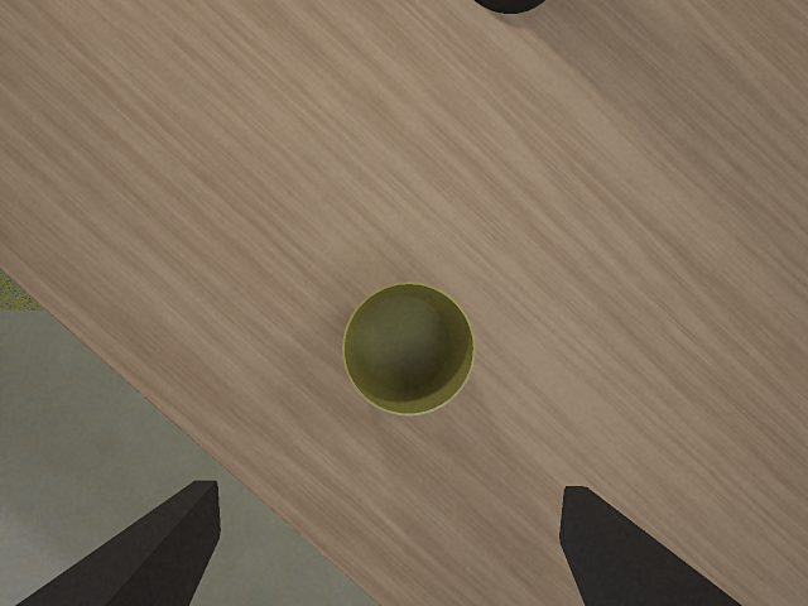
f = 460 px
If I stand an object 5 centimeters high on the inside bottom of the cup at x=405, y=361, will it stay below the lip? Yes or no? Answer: Yes.
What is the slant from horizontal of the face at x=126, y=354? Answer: About 0 degrees.
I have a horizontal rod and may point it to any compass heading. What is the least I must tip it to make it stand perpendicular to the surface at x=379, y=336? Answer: About 90 degrees.
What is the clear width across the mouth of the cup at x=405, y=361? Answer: About 8 centimeters.
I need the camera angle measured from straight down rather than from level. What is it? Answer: About 4 degrees.
